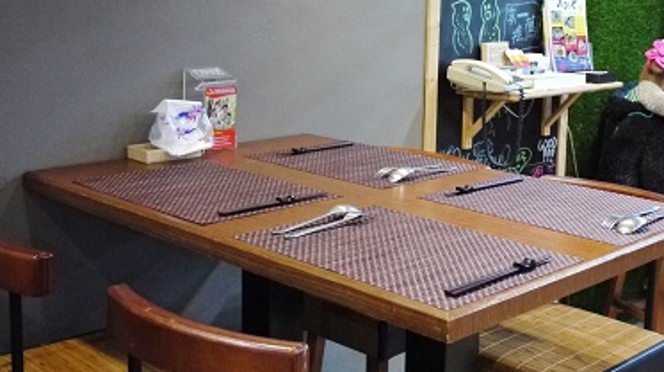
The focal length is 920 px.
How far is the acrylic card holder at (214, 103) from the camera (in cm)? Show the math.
Edges: (214, 66), (214, 148)
Physical span: about 19.3 cm
Span in the image = 148 - 66 = 82 px
Depth = focal length * physical span / span in the image = 920 * 19.3 / 82 = 216.5 cm
